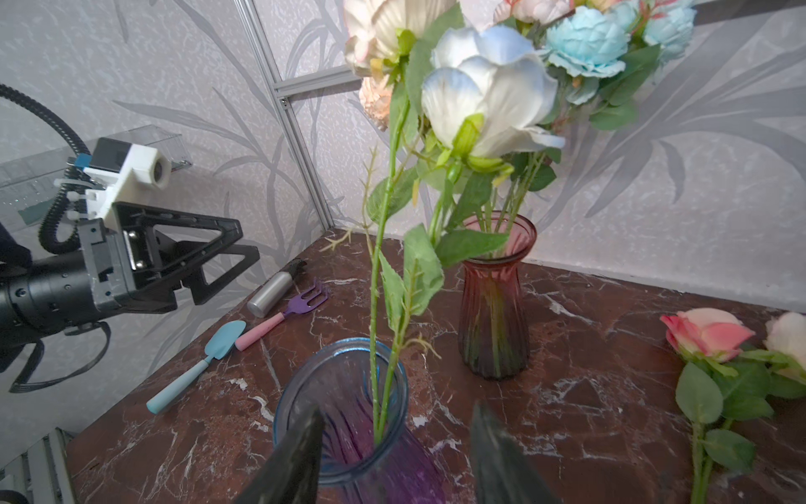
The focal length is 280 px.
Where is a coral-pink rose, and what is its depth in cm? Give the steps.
Pixel: (706, 331)
Endpoints: (702, 354), (710, 308)
Size in the image = √((710 - 702)² + (354 - 308)²) = 47 px
True size ≈ 5.8 cm
Depth = focal length · true size / size in the image = 280 · 5.8 / 47 = 34.6 cm
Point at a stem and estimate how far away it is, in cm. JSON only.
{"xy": [399, 127], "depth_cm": 20.0}
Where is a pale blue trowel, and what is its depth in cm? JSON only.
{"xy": [219, 345], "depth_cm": 59.3}
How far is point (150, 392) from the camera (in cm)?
55.4
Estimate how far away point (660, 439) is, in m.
0.325
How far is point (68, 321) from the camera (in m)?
0.220
